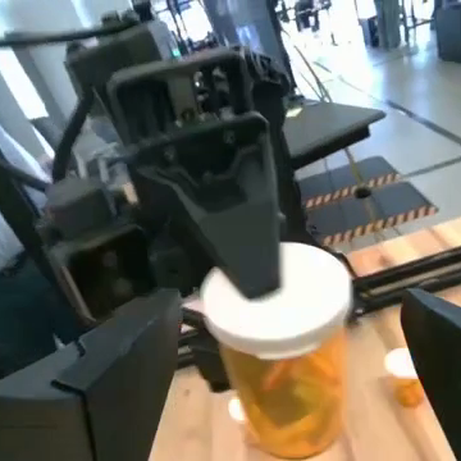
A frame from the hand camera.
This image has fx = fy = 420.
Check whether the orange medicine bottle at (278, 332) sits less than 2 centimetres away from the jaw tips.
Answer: Yes
